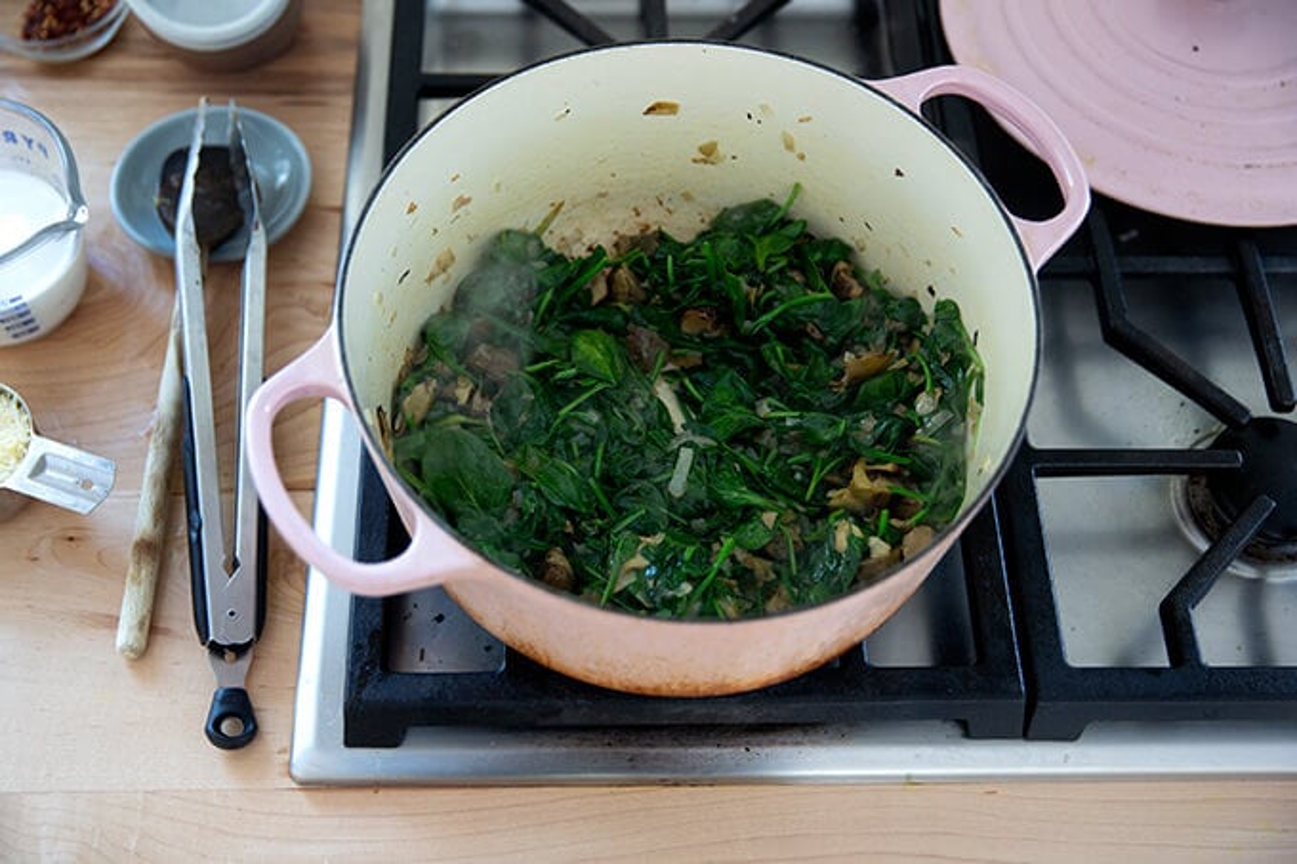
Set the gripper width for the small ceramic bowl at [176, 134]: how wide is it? 91 millimetres.
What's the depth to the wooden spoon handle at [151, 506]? 837 millimetres.
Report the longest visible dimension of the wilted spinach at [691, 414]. 237 millimetres.
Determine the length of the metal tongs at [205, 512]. 261 millimetres.
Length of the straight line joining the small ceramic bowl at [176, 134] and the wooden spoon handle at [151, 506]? 185 millimetres.
